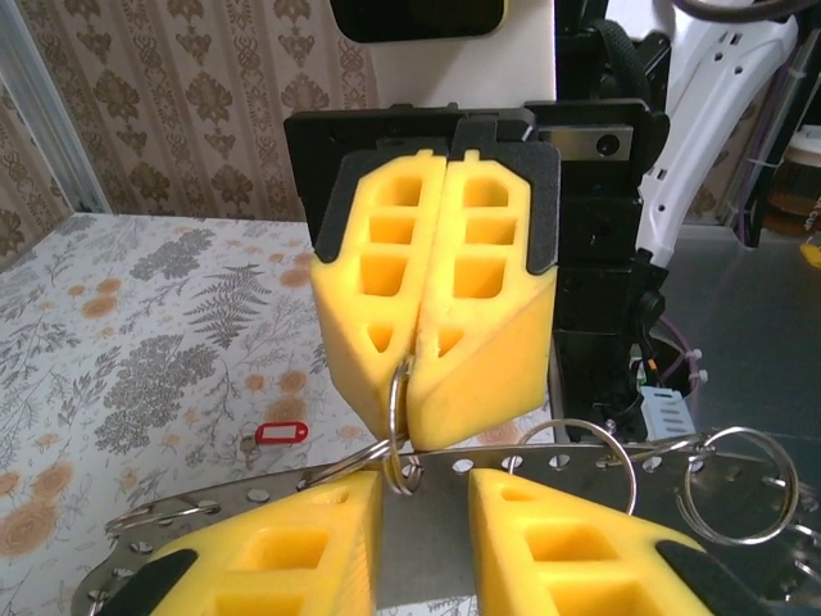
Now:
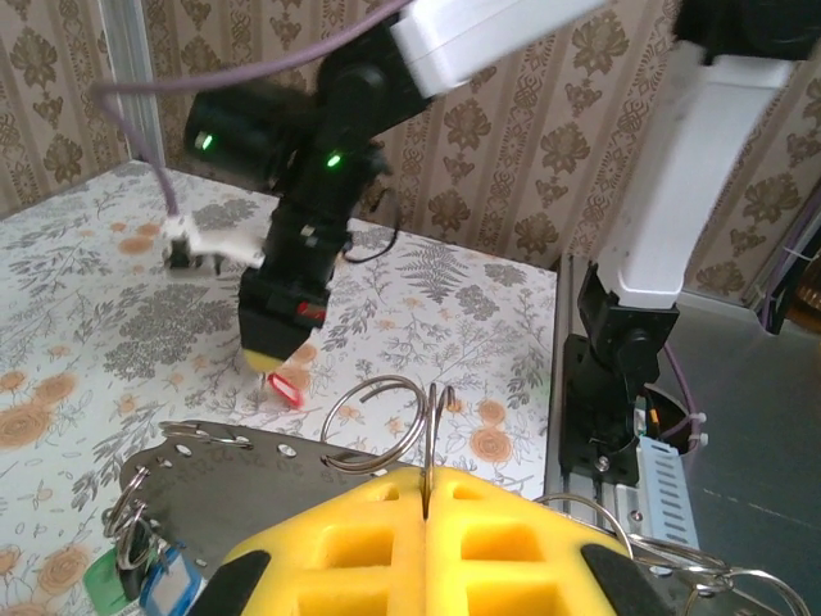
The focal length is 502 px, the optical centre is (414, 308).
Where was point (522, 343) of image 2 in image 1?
hidden
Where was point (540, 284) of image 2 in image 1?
hidden
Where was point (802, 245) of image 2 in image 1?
[765, 153]
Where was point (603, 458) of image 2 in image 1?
[609, 421]
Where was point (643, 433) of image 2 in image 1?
[643, 382]
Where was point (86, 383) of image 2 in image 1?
[82, 466]
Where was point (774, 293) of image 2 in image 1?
[746, 206]
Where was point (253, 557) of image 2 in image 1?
on the gripper
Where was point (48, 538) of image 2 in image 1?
out of view
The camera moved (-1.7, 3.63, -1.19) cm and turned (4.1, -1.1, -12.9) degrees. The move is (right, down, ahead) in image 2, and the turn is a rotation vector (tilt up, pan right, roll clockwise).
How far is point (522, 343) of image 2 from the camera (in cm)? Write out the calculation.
Match in image 1: hidden, so can't triangulate
Estimated depth ≈ 59.2 cm
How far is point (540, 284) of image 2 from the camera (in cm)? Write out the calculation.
Match in image 1: hidden, so can't triangulate
Estimated depth ≈ 70.4 cm
